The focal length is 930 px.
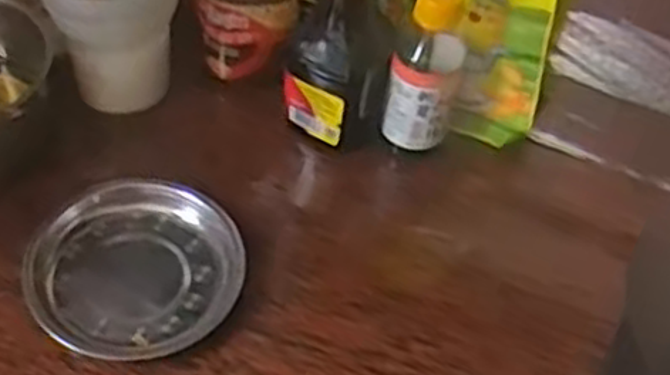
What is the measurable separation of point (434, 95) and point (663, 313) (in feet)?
0.717

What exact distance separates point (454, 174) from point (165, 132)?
0.788ft

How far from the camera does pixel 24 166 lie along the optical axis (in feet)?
2.399

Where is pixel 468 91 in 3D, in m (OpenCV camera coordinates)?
(0.099, -0.072, 0.740)

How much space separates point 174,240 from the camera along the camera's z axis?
2.225 feet

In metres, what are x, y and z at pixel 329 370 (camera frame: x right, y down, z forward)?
(-0.004, 0.120, 0.610)

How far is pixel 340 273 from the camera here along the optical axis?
0.680 m

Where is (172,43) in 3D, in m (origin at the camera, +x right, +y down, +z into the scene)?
(-0.134, -0.119, 0.770)

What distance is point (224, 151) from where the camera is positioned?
0.808 m

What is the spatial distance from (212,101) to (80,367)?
0.939ft

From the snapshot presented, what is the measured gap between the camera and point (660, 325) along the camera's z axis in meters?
0.586

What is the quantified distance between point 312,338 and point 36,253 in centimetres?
20.4

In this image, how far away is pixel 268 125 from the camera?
818mm

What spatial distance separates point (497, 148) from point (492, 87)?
0.171ft

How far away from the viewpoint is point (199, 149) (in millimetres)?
800

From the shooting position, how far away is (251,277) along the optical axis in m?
0.653

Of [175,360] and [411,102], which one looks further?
[411,102]

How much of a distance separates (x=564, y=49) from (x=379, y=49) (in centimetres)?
13.5

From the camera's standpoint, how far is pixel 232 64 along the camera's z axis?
770mm
